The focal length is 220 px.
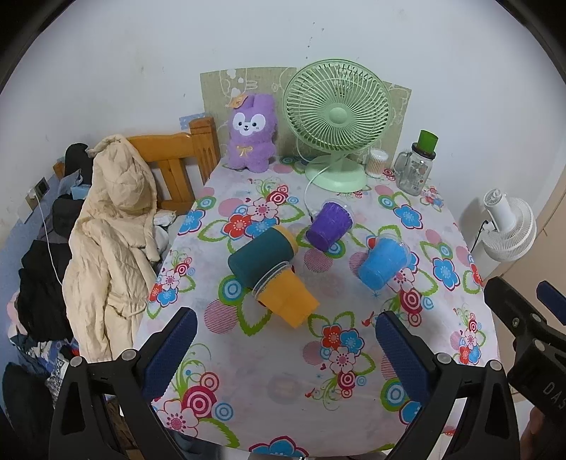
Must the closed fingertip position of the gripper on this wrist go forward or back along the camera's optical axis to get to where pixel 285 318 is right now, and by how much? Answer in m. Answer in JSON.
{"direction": "forward", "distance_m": 0.163}

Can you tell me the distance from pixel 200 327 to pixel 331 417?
241 mm

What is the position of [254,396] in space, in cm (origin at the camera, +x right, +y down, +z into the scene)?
(-4.2, 20.8, 24.7)

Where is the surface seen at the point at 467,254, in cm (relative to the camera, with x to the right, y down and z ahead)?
(46.2, 2.0, 40.5)

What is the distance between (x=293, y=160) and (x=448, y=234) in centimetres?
49.4

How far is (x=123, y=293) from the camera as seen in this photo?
36.6 cm

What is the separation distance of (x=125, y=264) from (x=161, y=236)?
233mm

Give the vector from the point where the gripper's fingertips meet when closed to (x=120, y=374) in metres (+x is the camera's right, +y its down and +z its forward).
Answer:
(-0.057, 0.010, -0.081)

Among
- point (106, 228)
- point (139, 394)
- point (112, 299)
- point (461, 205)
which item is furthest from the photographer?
point (461, 205)

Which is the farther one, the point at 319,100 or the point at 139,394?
the point at 319,100

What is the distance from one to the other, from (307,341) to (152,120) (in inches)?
30.35

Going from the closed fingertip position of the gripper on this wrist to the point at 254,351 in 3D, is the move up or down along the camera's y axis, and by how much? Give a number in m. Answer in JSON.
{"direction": "down", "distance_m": 0.119}

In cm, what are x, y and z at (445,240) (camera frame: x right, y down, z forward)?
(39.8, -1.5, 43.2)

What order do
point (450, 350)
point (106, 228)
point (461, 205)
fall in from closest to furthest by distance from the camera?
point (450, 350)
point (106, 228)
point (461, 205)

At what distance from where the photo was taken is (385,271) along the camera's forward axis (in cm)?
32.3

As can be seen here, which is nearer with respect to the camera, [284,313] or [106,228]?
[284,313]

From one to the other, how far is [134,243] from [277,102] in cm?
55.9

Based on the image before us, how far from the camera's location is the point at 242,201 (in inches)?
19.70

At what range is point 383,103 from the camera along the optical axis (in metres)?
0.314

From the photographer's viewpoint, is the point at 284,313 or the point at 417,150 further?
the point at 417,150

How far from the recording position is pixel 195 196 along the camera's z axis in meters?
0.780

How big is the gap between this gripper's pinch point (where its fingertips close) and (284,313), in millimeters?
169

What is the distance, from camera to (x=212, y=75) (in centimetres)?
44.2

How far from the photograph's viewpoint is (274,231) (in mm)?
363

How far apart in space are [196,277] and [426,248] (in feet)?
1.586

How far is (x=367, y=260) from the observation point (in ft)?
1.129

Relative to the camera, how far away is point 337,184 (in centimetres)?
52.3
